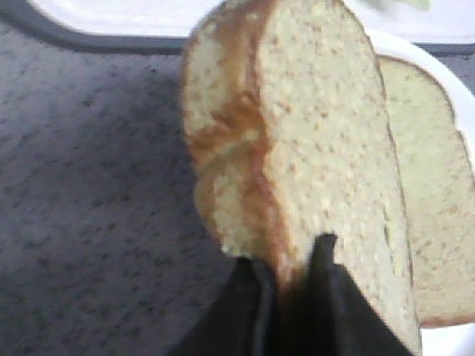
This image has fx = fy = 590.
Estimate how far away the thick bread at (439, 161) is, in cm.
31.0
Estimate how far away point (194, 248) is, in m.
0.244
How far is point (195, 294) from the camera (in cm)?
23.9
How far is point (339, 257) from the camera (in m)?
0.130
